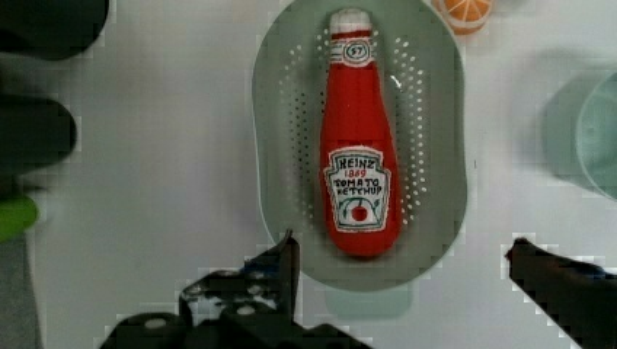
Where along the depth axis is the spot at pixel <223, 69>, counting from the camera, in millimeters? That's 435 mm.
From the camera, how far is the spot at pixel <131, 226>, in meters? About 0.429 m from the camera.
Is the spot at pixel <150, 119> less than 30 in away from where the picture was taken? Yes
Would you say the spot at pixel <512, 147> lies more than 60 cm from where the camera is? No
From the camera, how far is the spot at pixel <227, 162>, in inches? It's roughly 17.0 in from the lens.
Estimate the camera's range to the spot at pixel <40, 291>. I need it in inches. The depth is 16.8 in.
